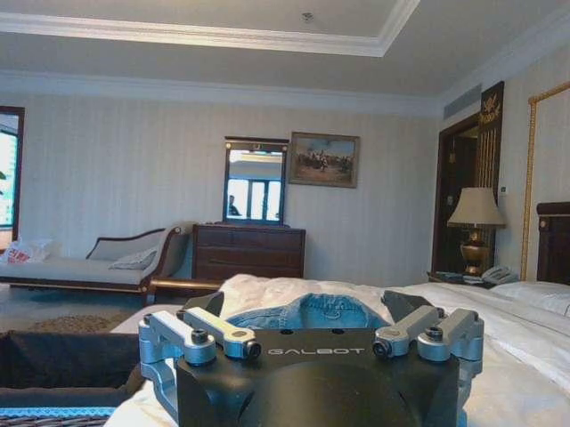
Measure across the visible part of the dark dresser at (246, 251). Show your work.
Actual span: about 112.7 cm
Edge pixels: (193, 251), (304, 251)
Apparent span = 304 - 193 = 111 px
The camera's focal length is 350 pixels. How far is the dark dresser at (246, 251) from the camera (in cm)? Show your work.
Depth = focal length * actual span / apparent span = 350 * 112.7 / 111 = 355.4 cm
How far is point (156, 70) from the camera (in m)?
3.722
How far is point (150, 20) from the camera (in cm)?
297.4
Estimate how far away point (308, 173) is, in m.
4.082
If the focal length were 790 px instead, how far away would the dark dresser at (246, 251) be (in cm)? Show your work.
Depth = focal length * actual span / apparent span = 790 * 112.7 / 111 = 802.1 cm
